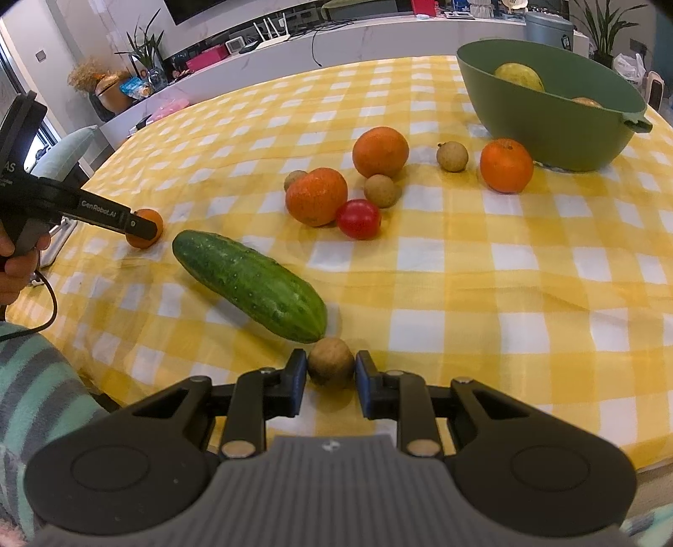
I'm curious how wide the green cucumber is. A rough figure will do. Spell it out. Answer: Four centimetres
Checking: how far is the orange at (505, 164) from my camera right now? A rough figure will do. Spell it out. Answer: Nineteen centimetres
